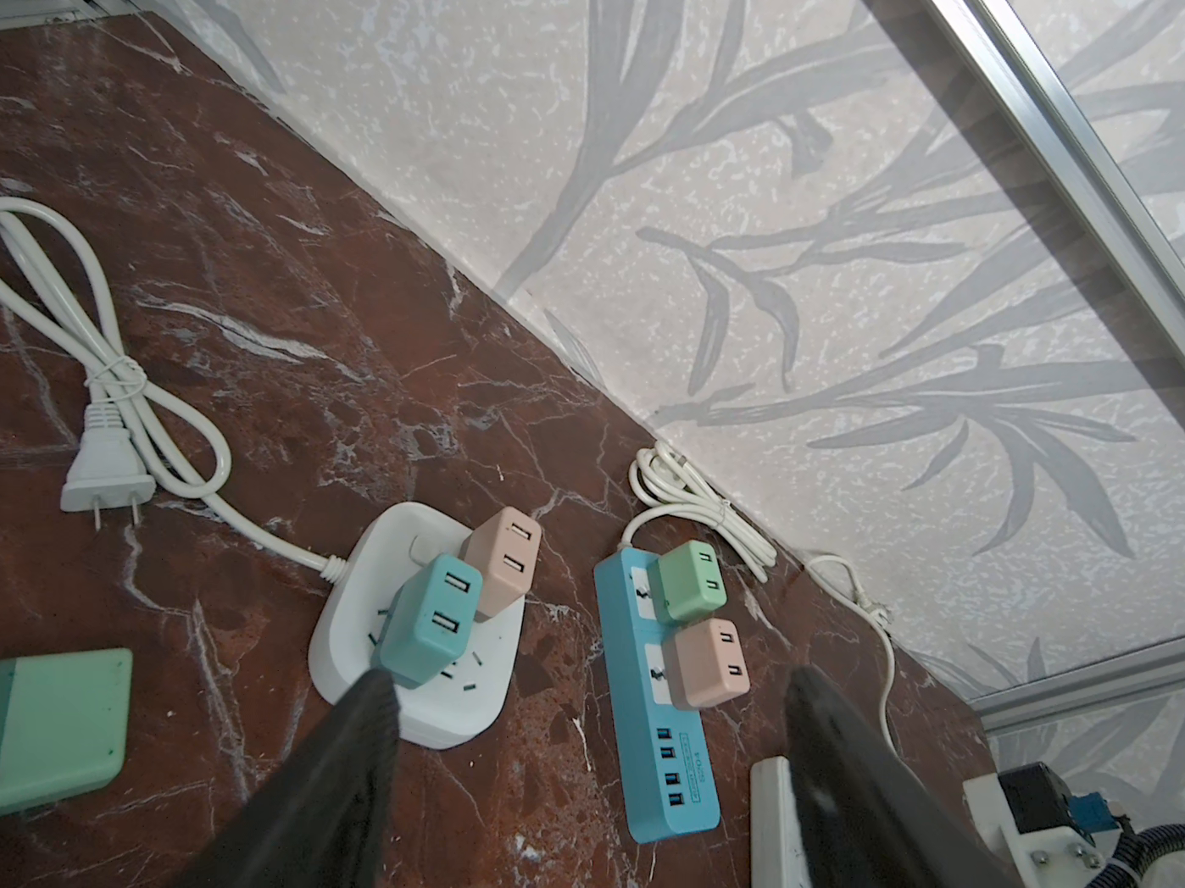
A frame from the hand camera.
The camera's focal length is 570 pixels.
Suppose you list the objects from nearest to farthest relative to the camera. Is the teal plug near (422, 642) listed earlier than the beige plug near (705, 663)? yes
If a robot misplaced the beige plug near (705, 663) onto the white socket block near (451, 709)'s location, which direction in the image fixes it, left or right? right
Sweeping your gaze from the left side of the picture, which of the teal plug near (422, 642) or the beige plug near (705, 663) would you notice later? the beige plug
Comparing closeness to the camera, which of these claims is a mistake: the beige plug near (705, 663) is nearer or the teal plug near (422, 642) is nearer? the beige plug is nearer
